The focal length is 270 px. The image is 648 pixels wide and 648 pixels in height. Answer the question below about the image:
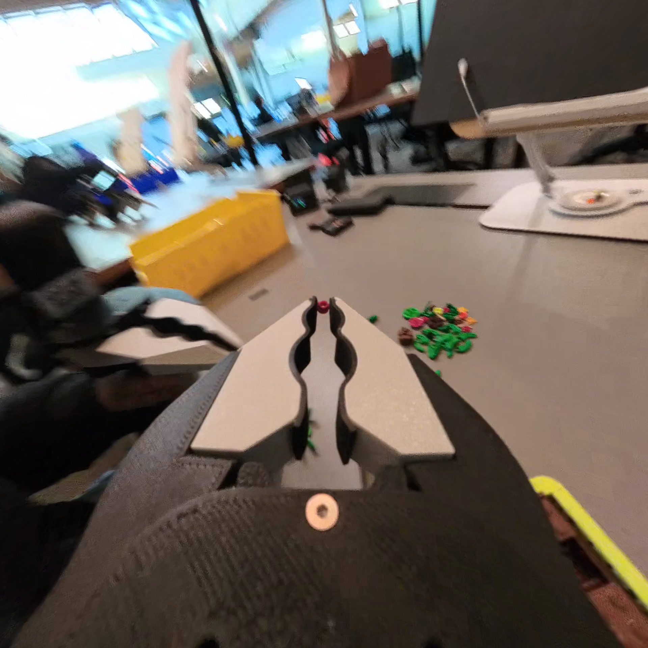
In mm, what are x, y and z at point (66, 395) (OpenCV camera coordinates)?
(-257, 71, 271)

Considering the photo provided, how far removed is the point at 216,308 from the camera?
462 millimetres

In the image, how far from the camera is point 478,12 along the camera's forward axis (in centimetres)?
33.0

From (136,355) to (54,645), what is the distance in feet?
0.557

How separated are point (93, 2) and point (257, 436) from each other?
7203 millimetres

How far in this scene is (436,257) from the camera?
39.2 cm

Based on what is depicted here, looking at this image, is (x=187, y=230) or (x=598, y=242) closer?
(x=598, y=242)

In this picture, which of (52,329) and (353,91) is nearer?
(52,329)

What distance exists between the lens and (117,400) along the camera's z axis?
0.803 ft

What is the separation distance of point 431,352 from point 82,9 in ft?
23.369

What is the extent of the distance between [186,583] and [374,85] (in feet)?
8.753

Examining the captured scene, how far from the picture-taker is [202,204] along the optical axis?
94.7 centimetres

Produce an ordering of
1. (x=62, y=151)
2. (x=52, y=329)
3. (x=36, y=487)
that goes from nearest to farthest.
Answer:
1. (x=52, y=329)
2. (x=36, y=487)
3. (x=62, y=151)

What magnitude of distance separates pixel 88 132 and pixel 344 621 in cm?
670.8

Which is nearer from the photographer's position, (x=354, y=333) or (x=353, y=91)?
(x=354, y=333)

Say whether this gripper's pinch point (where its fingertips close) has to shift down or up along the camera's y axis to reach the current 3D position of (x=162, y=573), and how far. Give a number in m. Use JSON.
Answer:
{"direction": "down", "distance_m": 0.054}

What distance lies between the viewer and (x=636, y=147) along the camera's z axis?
1490 millimetres

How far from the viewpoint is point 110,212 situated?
102.3 centimetres

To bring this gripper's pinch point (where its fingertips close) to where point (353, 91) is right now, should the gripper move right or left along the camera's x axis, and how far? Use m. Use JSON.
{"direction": "right", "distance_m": 0.206}

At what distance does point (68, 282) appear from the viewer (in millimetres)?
213

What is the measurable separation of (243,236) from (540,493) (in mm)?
525

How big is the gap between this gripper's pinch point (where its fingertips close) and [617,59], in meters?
0.359

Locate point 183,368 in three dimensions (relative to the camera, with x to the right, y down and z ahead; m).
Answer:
(-0.095, 0.030, 0.183)

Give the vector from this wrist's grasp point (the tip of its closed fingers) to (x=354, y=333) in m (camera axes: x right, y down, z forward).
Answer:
(0.012, 0.018, -0.048)

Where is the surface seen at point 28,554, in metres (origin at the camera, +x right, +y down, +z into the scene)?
(-0.215, 0.168, 0.198)

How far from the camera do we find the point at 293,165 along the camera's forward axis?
963 mm

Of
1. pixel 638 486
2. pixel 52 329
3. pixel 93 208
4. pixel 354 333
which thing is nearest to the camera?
pixel 354 333
